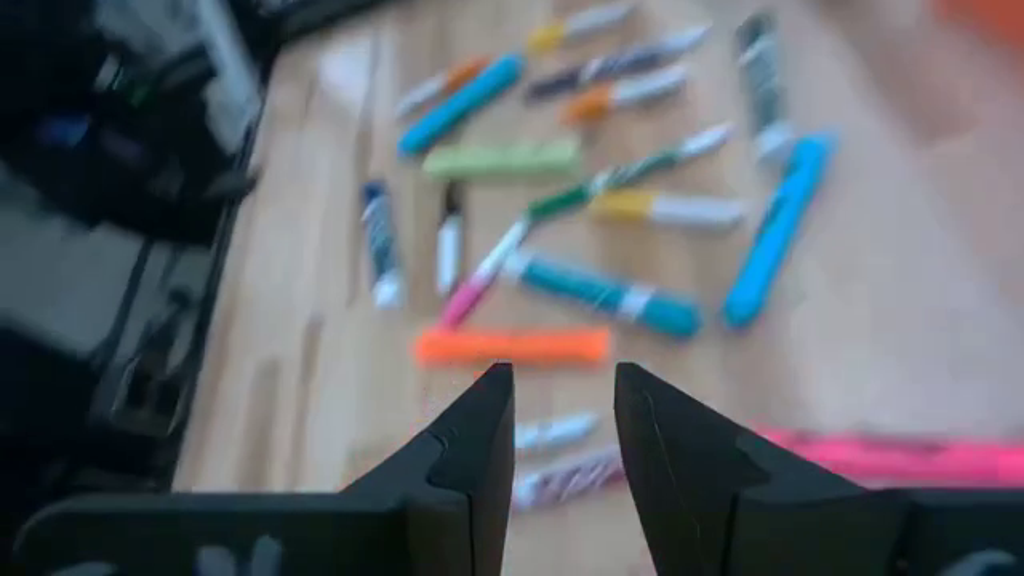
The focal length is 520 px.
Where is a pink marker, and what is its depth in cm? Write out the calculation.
Position in the image: (464, 301)
Edges: (443, 327), (524, 220)
Span in the image = √((524 - 443)² + (327 - 220)²) = 134 px
Real span ≈ 8.9 cm
Depth = focal length · real span / span in the image = 520 · 8.9 / 134 = 34.5 cm
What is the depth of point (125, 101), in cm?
64.7
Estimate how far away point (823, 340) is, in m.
0.255
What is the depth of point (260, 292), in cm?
42.0
